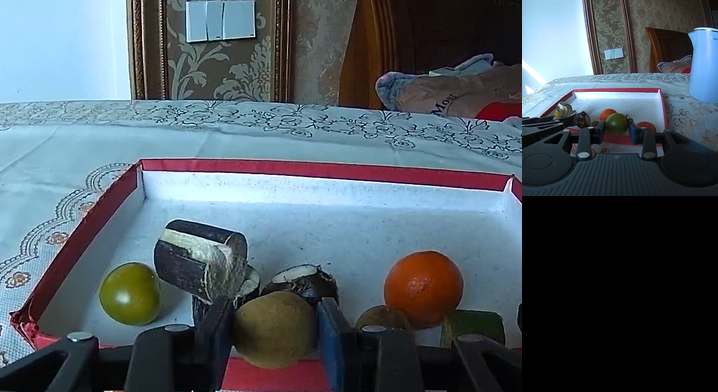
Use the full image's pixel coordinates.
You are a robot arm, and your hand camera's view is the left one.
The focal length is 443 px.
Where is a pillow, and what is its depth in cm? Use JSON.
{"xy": [480, 95], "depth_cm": 109.7}
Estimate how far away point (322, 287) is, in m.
0.20
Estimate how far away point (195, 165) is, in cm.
34.0
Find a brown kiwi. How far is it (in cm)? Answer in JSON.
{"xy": [275, 328], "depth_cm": 13.6}
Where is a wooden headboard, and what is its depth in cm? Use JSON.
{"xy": [445, 39], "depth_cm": 134.1}
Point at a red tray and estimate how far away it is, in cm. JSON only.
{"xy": [326, 170], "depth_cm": 34.2}
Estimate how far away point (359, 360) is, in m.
0.10
